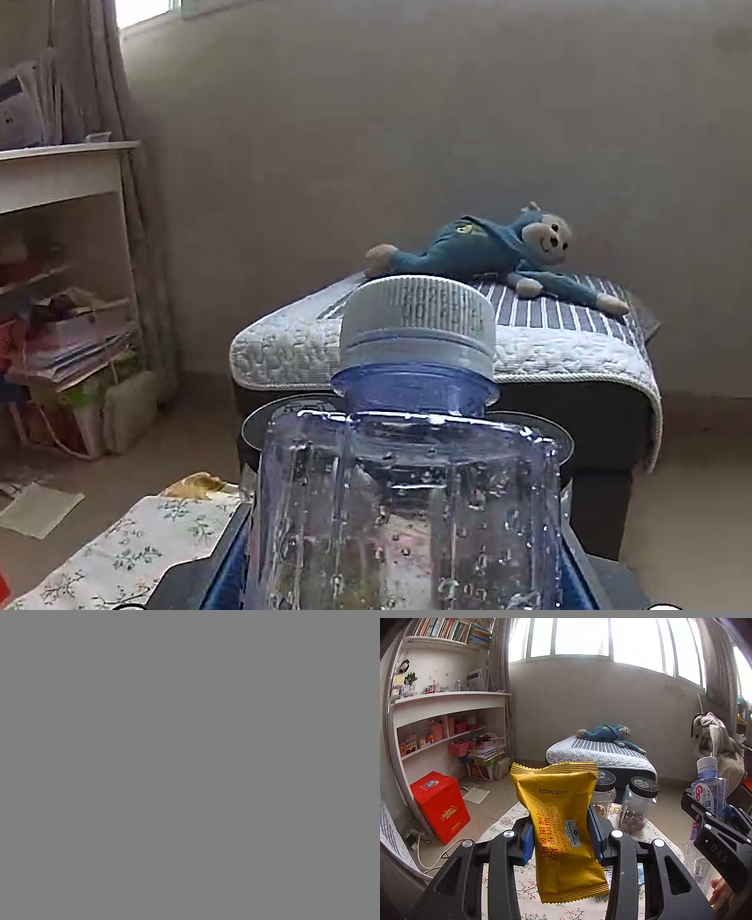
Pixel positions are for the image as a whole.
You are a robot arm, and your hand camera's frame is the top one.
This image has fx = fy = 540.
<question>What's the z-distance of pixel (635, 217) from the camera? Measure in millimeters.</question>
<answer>1078 millimeters</answer>
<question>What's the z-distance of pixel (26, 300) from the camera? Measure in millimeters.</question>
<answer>1210 millimeters</answer>
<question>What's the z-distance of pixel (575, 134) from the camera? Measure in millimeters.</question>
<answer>1072 millimeters</answer>
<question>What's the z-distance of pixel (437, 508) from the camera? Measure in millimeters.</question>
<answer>83 millimeters</answer>
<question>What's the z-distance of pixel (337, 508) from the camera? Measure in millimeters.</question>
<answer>85 millimeters</answer>
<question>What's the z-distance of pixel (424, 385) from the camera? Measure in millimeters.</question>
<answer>108 millimeters</answer>
